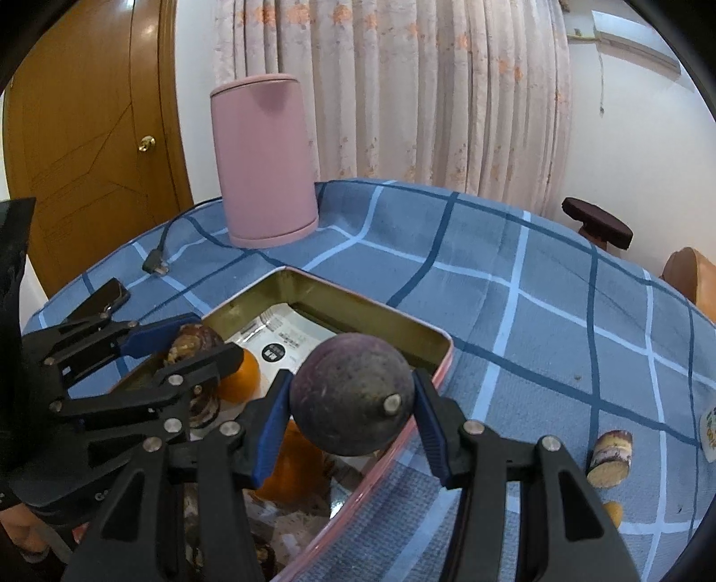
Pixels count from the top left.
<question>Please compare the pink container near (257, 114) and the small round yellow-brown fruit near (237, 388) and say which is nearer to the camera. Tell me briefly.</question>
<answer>The small round yellow-brown fruit sits closer.</answer>
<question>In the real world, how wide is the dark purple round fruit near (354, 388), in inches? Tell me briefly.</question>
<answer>Just about 1.7in.</answer>
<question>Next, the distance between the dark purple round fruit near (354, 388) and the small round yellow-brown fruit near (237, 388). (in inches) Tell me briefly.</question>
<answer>About 4.1in, straight-line.</answer>
